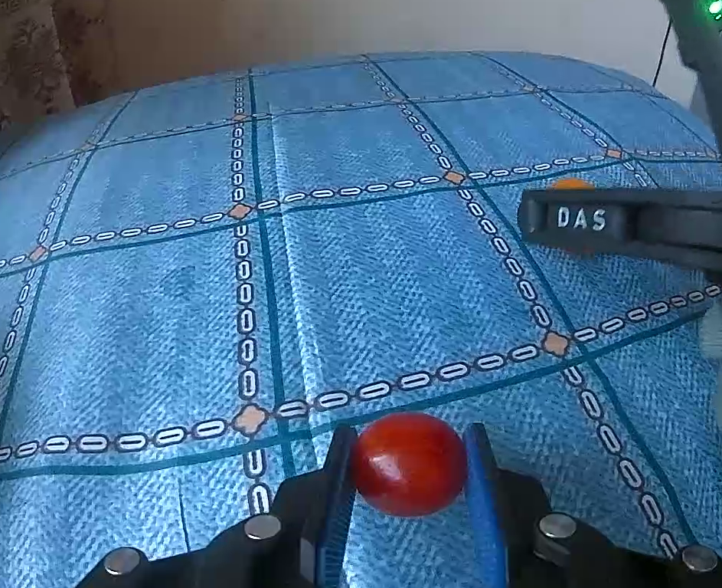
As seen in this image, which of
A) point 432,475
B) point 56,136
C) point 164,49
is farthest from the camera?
point 164,49

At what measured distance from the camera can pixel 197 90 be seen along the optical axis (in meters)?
0.407

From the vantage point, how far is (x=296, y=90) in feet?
1.273

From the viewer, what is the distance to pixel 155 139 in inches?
12.53

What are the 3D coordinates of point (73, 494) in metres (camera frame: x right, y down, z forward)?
(-0.105, 0.069, 0.136)

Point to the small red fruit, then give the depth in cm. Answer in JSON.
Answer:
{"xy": [410, 464], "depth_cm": 10.5}

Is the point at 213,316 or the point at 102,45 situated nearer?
the point at 213,316

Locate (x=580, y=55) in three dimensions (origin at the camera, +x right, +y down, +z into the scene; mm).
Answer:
(594, -680, 1100)

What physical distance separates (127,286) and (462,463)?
179 millimetres

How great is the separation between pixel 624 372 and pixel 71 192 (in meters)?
0.335

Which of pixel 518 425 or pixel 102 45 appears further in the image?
pixel 102 45

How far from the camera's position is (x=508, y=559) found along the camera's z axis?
69 millimetres

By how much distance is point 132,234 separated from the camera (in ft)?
0.783

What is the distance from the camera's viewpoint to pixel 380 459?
4.20 inches

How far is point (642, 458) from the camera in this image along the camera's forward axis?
0.472 ft

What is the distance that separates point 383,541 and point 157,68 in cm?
112.4

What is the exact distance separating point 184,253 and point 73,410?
99mm

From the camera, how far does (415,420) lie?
0.114 m
